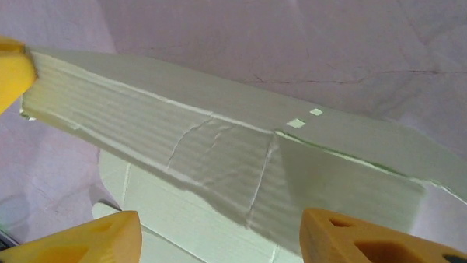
Distance from the fingertips to the paper box at [229, 157]: 1.0 in.
